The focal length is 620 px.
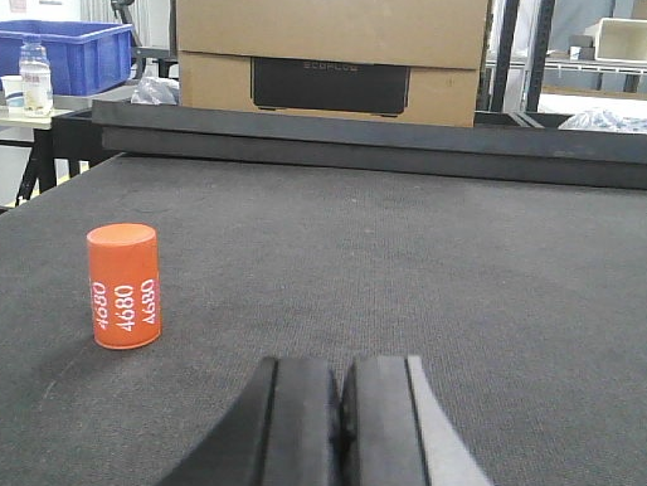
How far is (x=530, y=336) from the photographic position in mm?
481

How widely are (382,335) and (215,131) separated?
1.827ft

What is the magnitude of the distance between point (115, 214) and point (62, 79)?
3.123 ft

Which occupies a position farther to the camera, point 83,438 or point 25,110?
point 25,110

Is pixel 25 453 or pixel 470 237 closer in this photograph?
pixel 25 453

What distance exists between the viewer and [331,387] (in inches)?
3.90

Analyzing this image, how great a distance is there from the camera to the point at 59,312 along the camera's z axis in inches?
18.95

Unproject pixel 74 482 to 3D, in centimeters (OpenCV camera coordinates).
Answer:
(-12.2, 11.8, 31.5)

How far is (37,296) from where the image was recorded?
1.666ft

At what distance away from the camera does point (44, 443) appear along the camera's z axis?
0.341m

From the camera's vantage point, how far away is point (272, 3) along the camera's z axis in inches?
34.93

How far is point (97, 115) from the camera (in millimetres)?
954

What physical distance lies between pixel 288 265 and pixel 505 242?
0.249 metres

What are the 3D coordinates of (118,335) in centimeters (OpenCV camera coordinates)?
(-13.8, 6.2, 42.8)

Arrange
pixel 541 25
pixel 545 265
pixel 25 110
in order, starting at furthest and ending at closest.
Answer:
1. pixel 541 25
2. pixel 25 110
3. pixel 545 265

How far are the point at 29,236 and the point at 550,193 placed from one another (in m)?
0.666

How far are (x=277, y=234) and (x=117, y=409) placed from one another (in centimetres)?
32.2

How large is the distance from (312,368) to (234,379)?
0.312 m

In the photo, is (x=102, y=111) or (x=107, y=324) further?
(x=102, y=111)

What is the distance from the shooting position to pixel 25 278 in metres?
0.541

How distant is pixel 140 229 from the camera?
435 mm

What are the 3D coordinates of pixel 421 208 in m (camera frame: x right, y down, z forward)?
(0.123, -0.044, 0.783)

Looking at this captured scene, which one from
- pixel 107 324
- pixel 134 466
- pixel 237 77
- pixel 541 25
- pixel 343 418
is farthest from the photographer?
pixel 541 25
